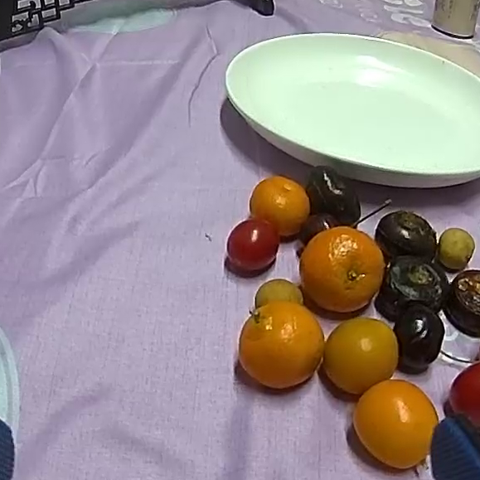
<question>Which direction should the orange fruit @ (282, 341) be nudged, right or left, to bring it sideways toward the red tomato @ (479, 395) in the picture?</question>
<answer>right</answer>
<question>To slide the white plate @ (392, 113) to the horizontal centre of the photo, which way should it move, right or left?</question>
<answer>left</answer>
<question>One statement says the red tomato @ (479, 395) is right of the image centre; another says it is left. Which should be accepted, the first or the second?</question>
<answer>the first</answer>
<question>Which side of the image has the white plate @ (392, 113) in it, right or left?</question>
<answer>right</answer>
